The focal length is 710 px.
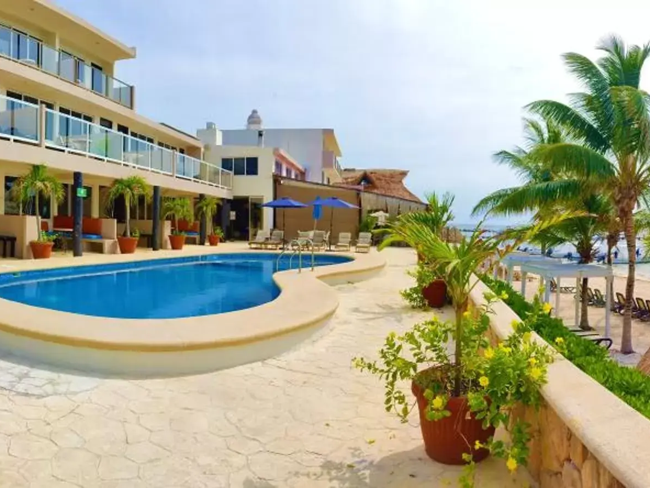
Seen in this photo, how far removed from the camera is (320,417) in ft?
18.3

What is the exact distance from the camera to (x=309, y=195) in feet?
110

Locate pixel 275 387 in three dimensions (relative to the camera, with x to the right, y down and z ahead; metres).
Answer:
(-0.39, 1.27, 6.46)

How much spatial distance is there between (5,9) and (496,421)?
70.1 ft

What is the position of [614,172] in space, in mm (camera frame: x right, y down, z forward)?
(6485, -1601, 15107)

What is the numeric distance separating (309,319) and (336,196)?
26.0 metres

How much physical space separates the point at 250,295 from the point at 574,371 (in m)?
9.75

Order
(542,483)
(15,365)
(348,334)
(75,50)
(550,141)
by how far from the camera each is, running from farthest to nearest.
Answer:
(75,50) > (550,141) > (348,334) > (15,365) > (542,483)

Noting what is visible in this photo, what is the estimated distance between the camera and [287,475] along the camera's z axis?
14.6ft

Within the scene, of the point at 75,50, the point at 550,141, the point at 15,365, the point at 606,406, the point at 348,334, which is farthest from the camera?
the point at 75,50

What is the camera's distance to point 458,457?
4.35 m

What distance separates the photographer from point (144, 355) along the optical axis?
6937 millimetres

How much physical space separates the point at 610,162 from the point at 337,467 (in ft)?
42.4

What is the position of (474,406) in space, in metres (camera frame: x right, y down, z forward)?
(0.84, 0.90, 3.84)

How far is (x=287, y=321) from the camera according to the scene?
7.99 m

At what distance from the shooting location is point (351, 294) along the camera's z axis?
12643 mm

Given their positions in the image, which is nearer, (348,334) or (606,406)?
(606,406)

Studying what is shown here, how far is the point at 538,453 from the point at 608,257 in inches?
625

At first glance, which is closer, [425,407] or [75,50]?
[425,407]

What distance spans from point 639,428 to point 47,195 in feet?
71.5

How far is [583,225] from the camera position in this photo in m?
18.2

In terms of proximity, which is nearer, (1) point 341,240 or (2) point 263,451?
(2) point 263,451

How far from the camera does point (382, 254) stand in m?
24.5
